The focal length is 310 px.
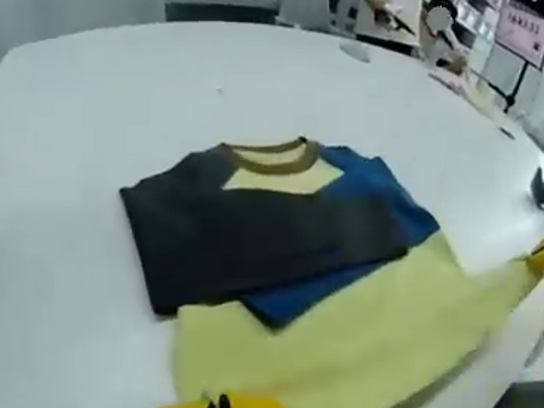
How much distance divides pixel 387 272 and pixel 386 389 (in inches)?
5.31

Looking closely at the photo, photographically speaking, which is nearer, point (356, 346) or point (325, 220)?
point (356, 346)

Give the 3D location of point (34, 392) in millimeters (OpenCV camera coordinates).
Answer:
(-168, 133, 149)

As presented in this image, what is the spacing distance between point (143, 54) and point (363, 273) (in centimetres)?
64.0

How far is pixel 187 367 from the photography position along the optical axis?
200mm

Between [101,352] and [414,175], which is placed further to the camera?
[414,175]

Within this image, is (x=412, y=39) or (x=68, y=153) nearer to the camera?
(x=68, y=153)

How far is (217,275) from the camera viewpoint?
258 mm

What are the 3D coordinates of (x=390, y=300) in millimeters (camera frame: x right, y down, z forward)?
(123, 90, 292)

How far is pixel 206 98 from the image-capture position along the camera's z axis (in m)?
0.494

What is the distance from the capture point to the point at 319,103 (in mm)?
579

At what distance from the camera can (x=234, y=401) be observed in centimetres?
9.1

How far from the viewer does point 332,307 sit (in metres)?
0.270

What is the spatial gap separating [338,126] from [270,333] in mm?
389

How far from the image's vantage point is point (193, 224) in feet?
0.948

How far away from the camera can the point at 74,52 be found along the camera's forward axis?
0.609 meters

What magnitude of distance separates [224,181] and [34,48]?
0.813 m

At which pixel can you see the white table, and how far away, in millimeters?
(22, 242), 233 millimeters
